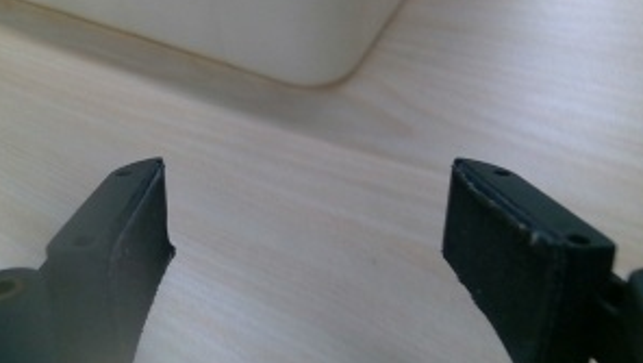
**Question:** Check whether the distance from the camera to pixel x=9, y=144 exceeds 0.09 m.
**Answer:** Yes

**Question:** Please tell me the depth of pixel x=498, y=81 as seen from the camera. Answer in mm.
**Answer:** 221 mm

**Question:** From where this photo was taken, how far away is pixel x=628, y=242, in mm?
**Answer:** 167 mm

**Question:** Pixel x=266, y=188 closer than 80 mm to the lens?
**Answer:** No

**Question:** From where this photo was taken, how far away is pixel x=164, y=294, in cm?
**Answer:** 14.7 cm

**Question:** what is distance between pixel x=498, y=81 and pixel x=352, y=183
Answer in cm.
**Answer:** 9.2 cm

